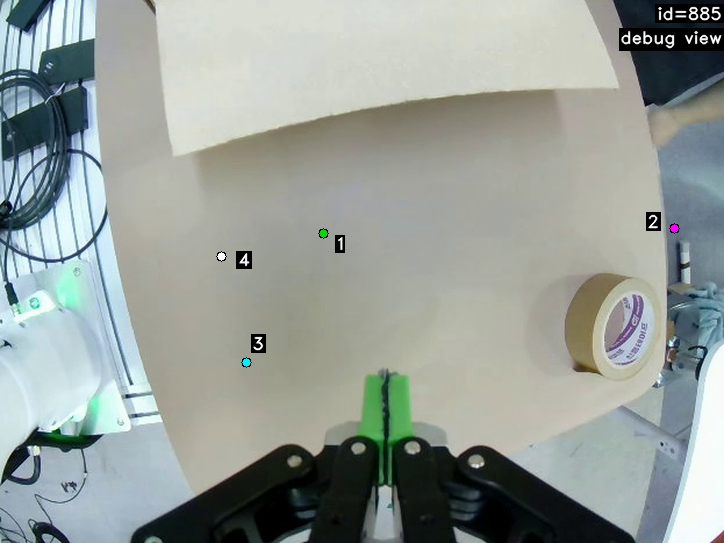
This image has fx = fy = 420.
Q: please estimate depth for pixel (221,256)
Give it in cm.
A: 34.7
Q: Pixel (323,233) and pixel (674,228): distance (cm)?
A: 182.1
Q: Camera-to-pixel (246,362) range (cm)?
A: 36.0
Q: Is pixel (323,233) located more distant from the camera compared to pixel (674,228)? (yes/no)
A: no
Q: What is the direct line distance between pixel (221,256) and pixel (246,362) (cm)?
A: 9.8
